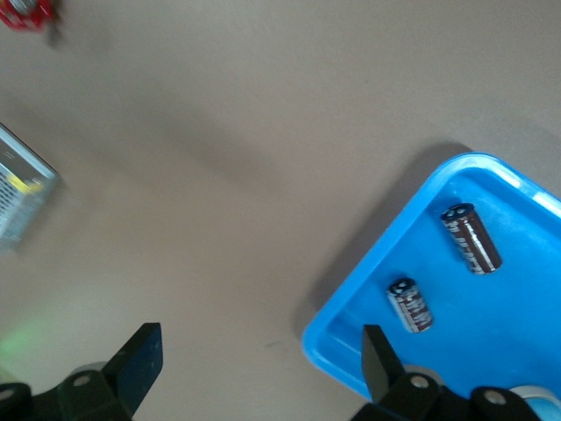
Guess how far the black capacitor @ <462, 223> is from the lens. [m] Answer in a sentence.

The black capacitor @ <462, 223> is at a depth of 0.291 metres.

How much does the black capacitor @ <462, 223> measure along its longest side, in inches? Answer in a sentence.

End to end, the black capacitor @ <462, 223> spans about 2.6 inches.

